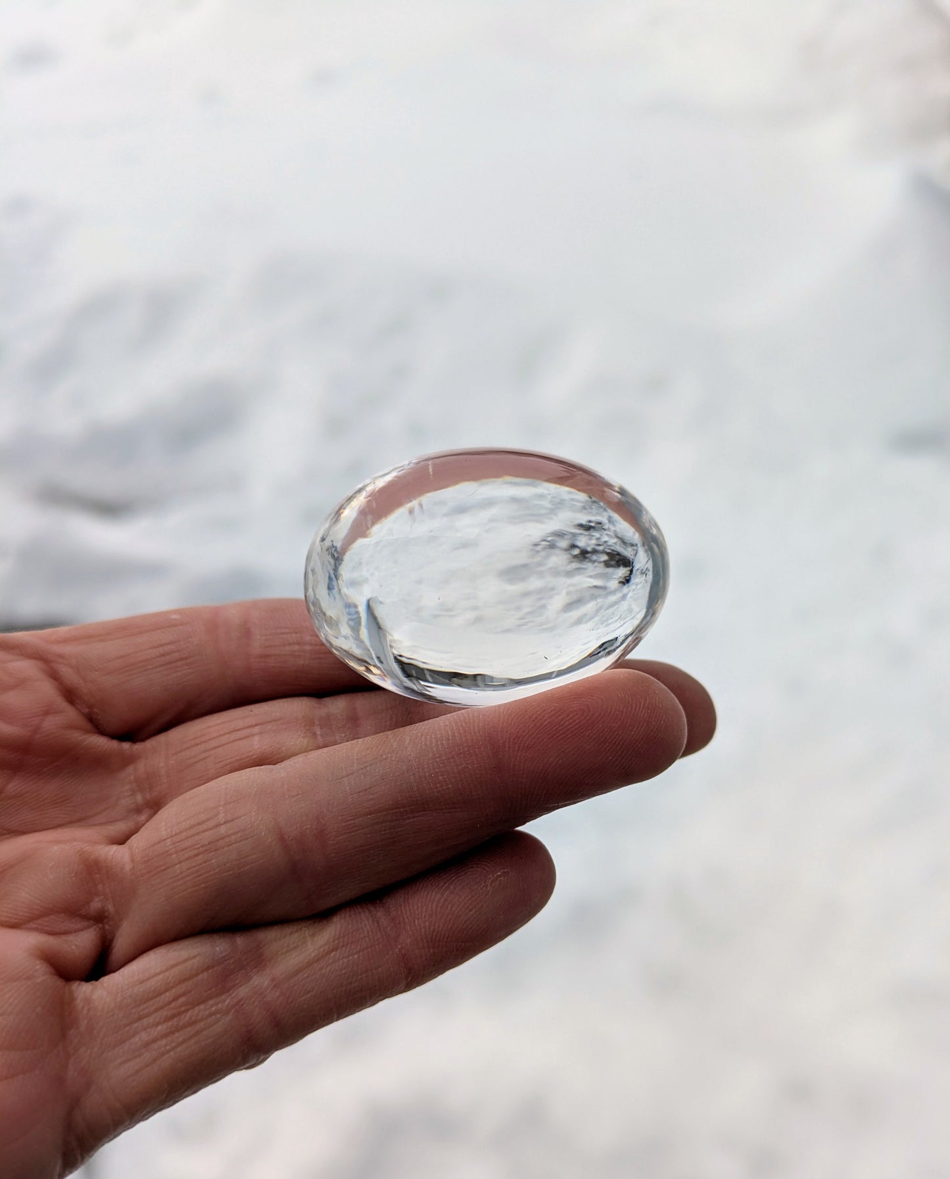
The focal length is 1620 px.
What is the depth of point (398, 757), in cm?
20.9
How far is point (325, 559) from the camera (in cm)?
22.9
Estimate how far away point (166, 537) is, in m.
0.327
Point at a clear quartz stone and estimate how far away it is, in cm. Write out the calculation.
Pixel: (484, 575)
Edges: (304, 588), (665, 563)
Apparent size = sqrt((665 - 304)**2 + (588 - 563)**2) = 362 px
Real size ~ 5.0 cm
Distance = focal length * real size / apparent size = 1620 * 5.0 / 362 = 22.4 cm
